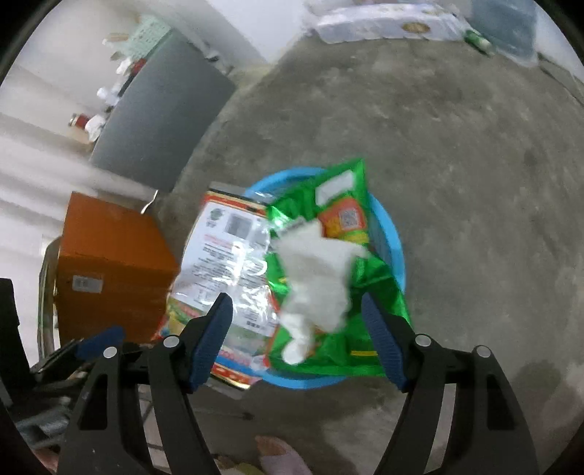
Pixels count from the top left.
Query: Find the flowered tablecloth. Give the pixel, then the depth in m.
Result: I can't spot any flowered tablecloth.
Query: how far away is the spot at pixel (393, 205) from the camera in this shot
Answer in a sentence.
Result: The spot at pixel (393, 205) appears at a camera distance of 0.438m.
Query: Locate the orange box with one point.
Result: (109, 255)
